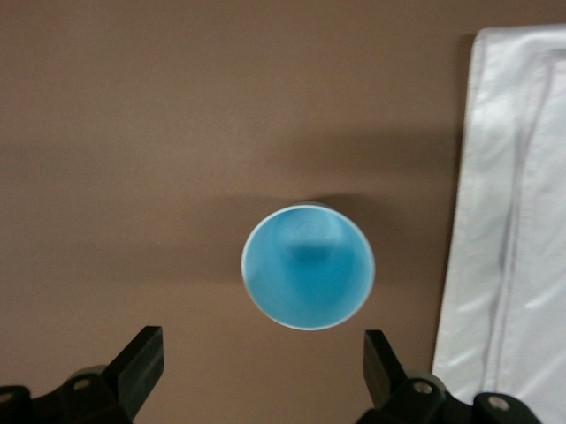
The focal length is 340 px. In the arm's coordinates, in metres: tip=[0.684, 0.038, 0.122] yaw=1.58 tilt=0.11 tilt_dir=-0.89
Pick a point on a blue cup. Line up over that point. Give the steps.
Blue cup: pixel (307, 258)
Where the gripper would land: (279, 293)
Gap right in the picture ≈ 0.018 m
Gap up in the picture ≈ 0.008 m
Picture right, in the arm's axes = (cos(yaw), sin(yaw)) = (cos(1.58), sin(1.58)) = (-0.009, 1.000)
Picture up, in the arm's axes = (-sin(yaw), cos(yaw)) = (-1.000, -0.009)
Move = gap right × picture right + gap up × picture up = 0.018 × (-0.009, 1.000) + 0.008 × (-1.000, -0.009) = (-0.008, 0.018) m
Target = tip + move = (0.684, 0.038) + (-0.008, 0.018) = (0.676, 0.056) m
Length of the move = √((-0.008)² + 0.018²) = 0.01970 m
Already lined up (within 0.02 m)? 0.01970 < 0.02, so yes
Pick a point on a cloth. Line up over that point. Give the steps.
Cloth: pixel (501, 330)
Where the gripper would land: (279, 293)
Gap right in the picture ≈ 0.176 m
Gap up in the picture ≈ -0.054 m
Picture right, in the arm's axes = (cos(yaw), sin(yaw)) = (cos(1.58), sin(1.58)) = (-0.009, 1.000)
Picture up, in the arm's axes = (-sin(yaw), cos(yaw)) = (-1.000, -0.009)
Move = gap right × picture right + gap up × picture up = 0.176 × (-0.009, 1.000) + (-0.054) × (-1.000, -0.009) = (0.052, 0.176) m
Target = tip + move = (0.684, 0.038) + (0.052, 0.176) = (0.736, 0.214) m
Length of the move = √(0.052² + 0.176²) = 0.184 m
Already lined up (within 0.02 m)? 0.184 ≥ 0.02, so no
